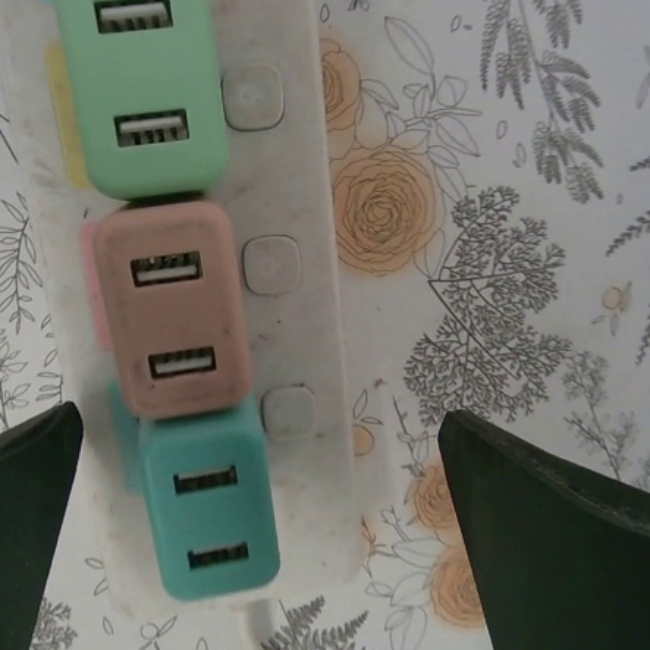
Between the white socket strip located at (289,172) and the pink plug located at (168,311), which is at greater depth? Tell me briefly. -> The white socket strip.
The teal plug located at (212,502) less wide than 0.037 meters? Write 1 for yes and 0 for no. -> 1
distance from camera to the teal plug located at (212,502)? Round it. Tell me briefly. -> Maybe 0.12 meters.
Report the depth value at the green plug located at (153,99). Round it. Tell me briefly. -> Roughly 0.10 meters.
